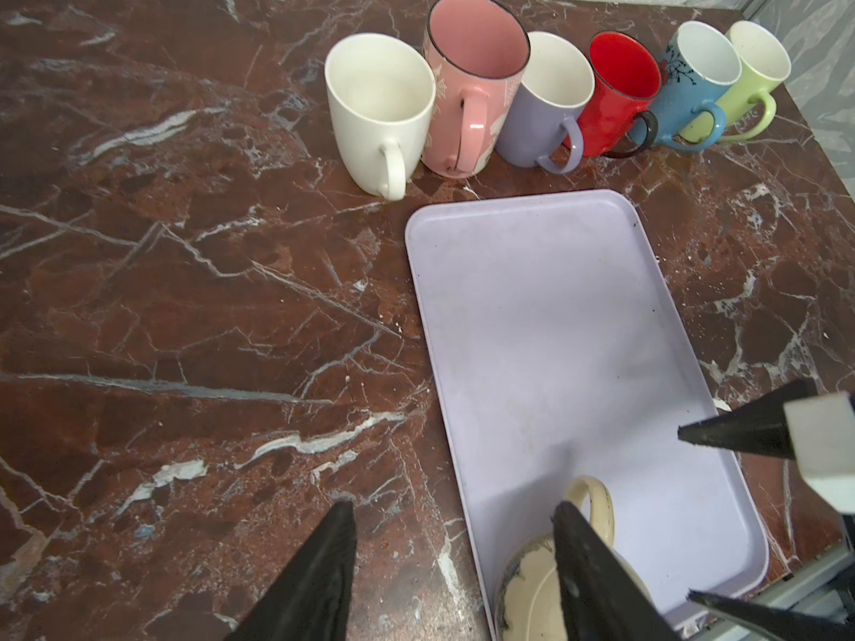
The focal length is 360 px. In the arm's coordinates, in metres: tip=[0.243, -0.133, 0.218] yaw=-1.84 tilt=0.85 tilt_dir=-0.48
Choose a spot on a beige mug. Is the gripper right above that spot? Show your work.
Beige mug: at (527, 604)
Where the gripper would land: (393, 485)
Offset right in the image: about 0.078 m
Offset up in the image: about -0.059 m
Image right, in the arm's axes = (cos(yaw), sin(yaw)) = (cos(-1.84), sin(-1.84)) = (-0.266, -0.964)
Image up, in the arm's axes = (-sin(yaw), cos(yaw)) = (0.964, -0.266)
Move = offset right * image right + offset up * image up = 0.078 * (-0.266, -0.964) + (-0.059) * (0.964, -0.266) = (-0.078, -0.059) m
New position = tip + move = (0.243, -0.133) + (-0.078, -0.059) = (0.165, -0.192) m
Length of the move = sqrt((-0.078)^2 + (-0.059)^2) = 0.098 m
Lined up (within 0.02 m)? 0.098 >= 0.02, so no
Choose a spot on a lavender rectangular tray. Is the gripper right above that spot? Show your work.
Lavender rectangular tray: at (566, 372)
Where the gripper would land: (393, 485)
Offset right in the image: about 0.159 m
Offset up in the image: about 0.090 m
Image right, in the arm's axes = (cos(yaw), sin(yaw)) = (cos(-1.84), sin(-1.84)) = (-0.266, -0.964)
Image up, in the arm's axes = (-sin(yaw), cos(yaw)) = (0.964, -0.266)
Move = offset right * image right + offset up * image up = 0.159 * (-0.266, -0.964) + 0.090 * (0.964, -0.266) = (0.044, -0.177) m
New position = tip + move = (0.243, -0.133) + (0.044, -0.177) = (0.287, -0.310) m
Length of the move = sqrt(0.044^2 + (-0.177)^2) = 0.182 m
Lined up (within 0.02 m)? 0.182 >= 0.02, so no
